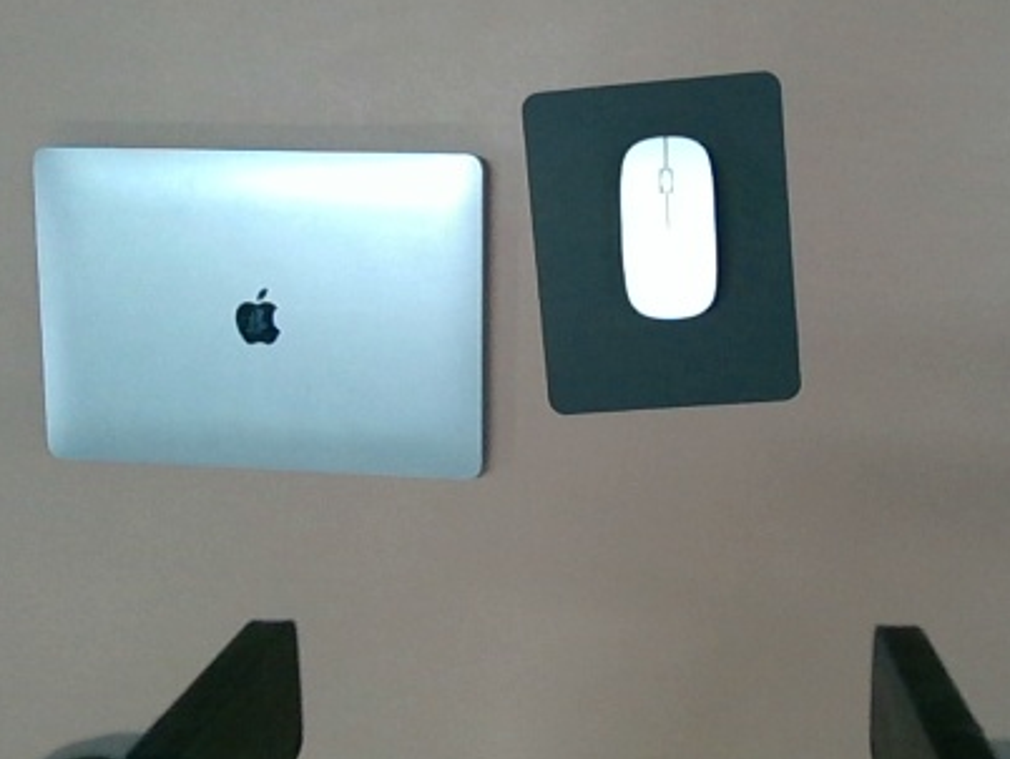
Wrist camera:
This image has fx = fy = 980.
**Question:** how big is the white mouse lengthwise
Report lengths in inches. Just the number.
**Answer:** 4.5

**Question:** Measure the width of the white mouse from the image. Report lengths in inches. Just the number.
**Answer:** 2.3

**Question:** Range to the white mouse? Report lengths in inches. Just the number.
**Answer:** 24.0

